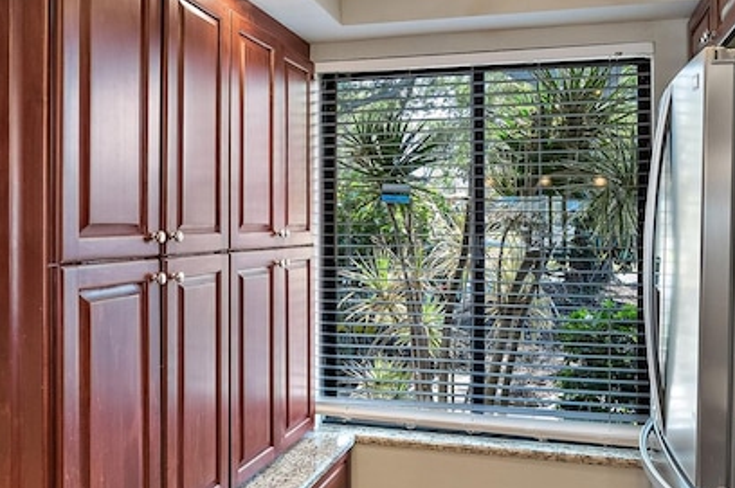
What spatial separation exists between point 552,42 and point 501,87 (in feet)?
0.91

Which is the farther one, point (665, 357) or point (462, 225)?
point (462, 225)

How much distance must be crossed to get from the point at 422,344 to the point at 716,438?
1.40 meters

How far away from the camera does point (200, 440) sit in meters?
1.95

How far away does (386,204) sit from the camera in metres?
2.81

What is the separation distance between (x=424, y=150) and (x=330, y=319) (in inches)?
35.7

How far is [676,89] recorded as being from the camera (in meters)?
1.75

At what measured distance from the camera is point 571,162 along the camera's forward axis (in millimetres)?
2542

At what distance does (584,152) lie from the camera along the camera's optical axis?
8.29 ft

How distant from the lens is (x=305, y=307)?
273 centimetres

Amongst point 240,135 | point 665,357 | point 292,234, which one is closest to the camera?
point 665,357

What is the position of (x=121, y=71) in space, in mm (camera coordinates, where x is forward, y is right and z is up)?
(1637, -627, 445)

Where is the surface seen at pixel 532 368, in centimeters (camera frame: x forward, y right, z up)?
(260, 72, -54)

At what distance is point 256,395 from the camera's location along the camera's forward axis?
230cm

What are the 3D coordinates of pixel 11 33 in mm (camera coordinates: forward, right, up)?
(1446, -792, 472)

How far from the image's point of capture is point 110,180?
5.23 feet

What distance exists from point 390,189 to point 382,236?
8.5 inches

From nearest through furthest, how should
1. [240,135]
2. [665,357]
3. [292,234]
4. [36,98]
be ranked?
[36,98]
[665,357]
[240,135]
[292,234]

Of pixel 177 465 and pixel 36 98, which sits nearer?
pixel 36 98

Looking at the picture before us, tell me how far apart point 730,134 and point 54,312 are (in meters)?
1.71

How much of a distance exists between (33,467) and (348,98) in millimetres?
1976

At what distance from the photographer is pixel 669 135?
181 centimetres

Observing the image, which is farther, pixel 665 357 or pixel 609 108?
pixel 609 108
